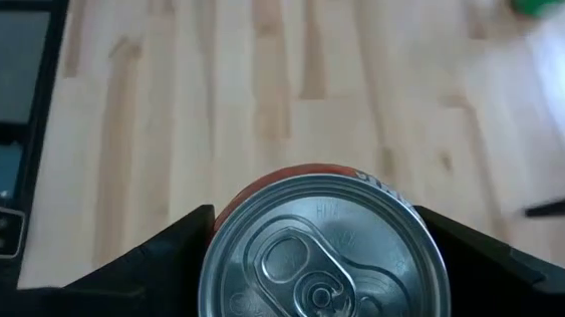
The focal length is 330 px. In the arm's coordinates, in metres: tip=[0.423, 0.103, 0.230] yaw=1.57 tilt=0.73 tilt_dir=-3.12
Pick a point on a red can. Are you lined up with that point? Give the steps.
Red can: pixel (322, 266)
Going straight down, the gripper lands at: (321, 222)
Gap right in the image ≈ -0.003 m
Gap up in the image ≈ -0.017 m
Image right, in the arm's axes = (cos(yaw), sin(yaw)) = (cos(1.57), sin(1.57)) = (0.001, 1.000)
Image up, in the arm's axes = (-sin(yaw), cos(yaw)) = (-1.000, 0.001)
Move = gap right × image right + gap up × image up = -0.003 × (0.001, 1.000) + (-0.017) × (-1.000, 0.001) = (0.017, -0.003) m
Target = tip + move = (0.423, 0.103) + (0.017, -0.003) = (0.440, 0.100) m
Distance to move = √(0.017² + (-0.003)²) = 0.017 m
Lined up (within 0.02 m)? 0.017 < 0.02, so yes
